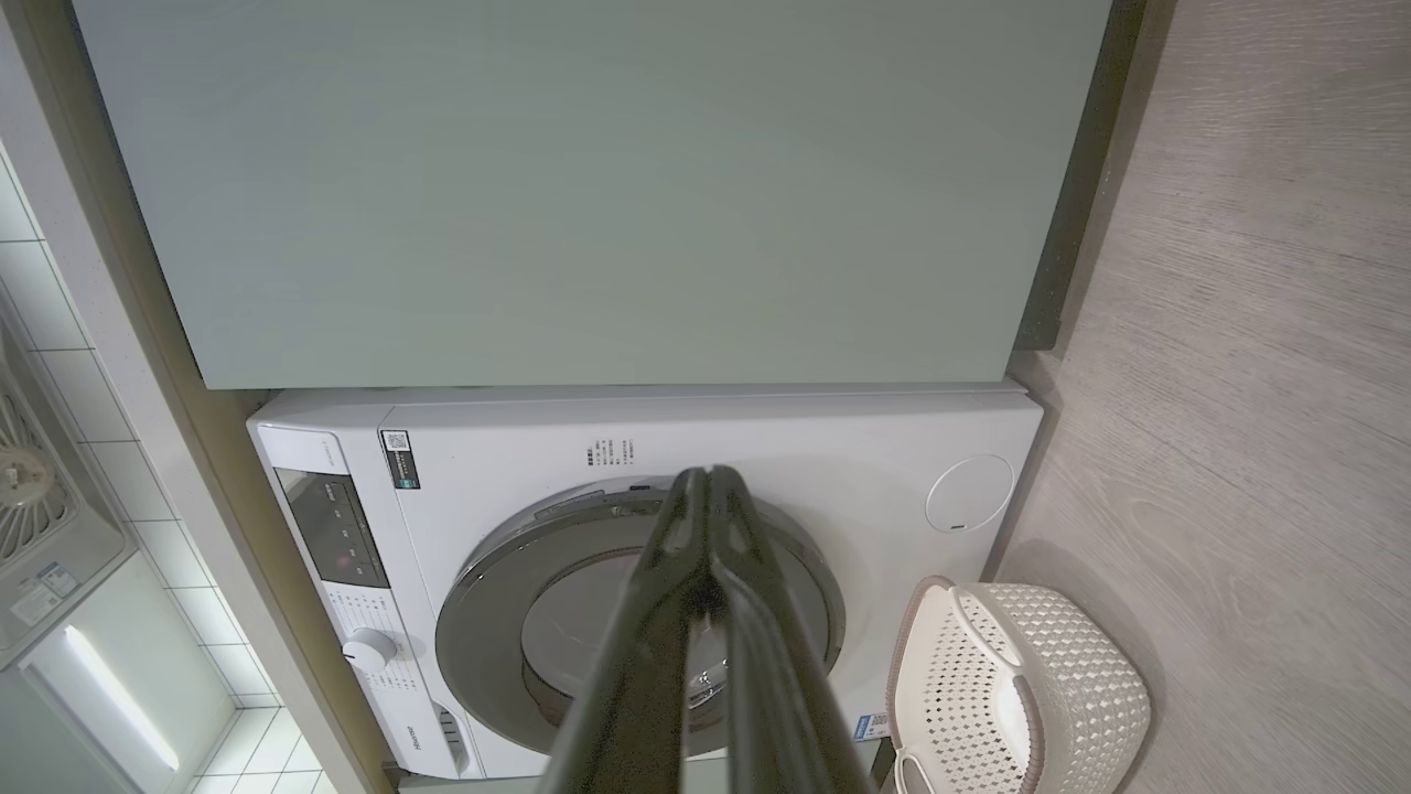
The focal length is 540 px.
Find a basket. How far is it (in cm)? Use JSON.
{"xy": [1070, 720], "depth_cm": 48.5}
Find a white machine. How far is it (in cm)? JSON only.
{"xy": [472, 494], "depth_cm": 57.1}
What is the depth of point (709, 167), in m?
0.467
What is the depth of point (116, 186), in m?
0.408
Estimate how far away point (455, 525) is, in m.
0.586
